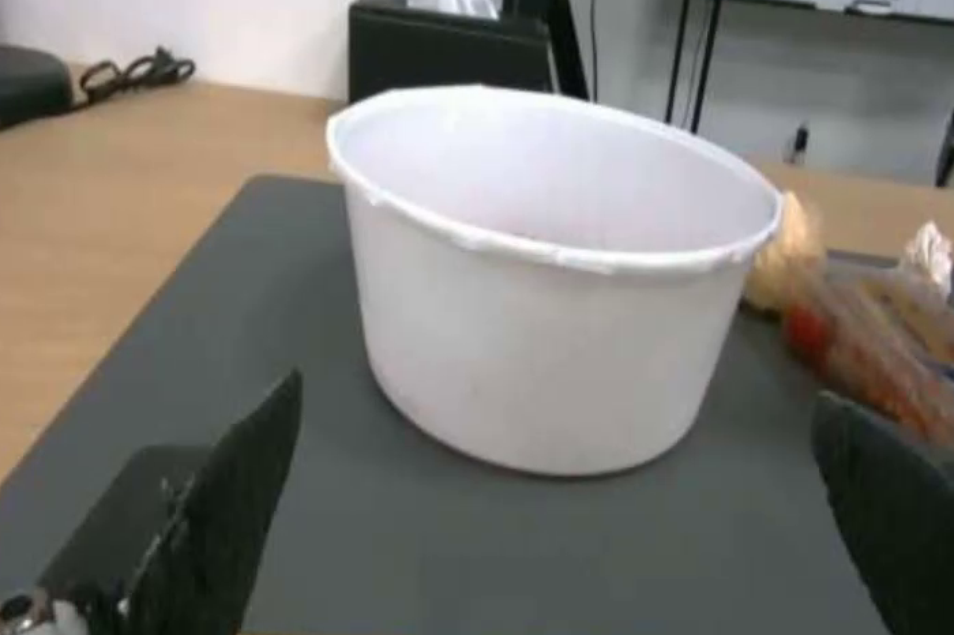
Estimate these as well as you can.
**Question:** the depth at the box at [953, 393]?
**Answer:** 34.3cm

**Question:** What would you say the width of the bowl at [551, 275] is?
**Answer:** 18.4cm

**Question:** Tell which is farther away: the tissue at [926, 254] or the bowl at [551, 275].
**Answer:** the tissue

